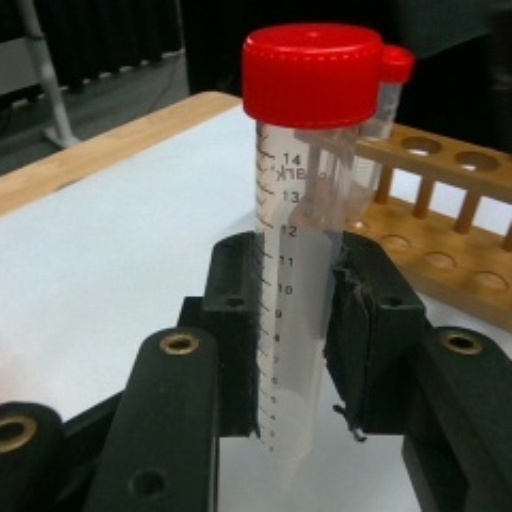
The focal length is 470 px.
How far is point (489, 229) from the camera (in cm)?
33.1
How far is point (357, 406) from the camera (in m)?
0.08
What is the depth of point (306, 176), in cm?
6.6
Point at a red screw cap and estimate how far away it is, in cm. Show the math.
Position in the image: (310, 60)
Edge pixels: (244, 75), (378, 75)
Span in pixels = 378 - 244 = 134 px
Physical span ≈ 1.7 cm
Depth = focal length × physical span / span in pixels = 470 × 1.7 / 134 = 6.0 cm
